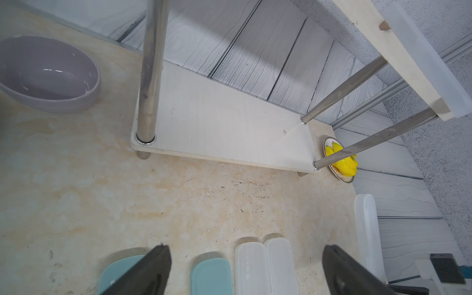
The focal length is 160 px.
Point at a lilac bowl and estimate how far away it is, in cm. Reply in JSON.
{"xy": [48, 74], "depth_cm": 27.0}
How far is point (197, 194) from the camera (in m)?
0.348
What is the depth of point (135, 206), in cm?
28.4
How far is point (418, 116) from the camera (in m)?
0.313
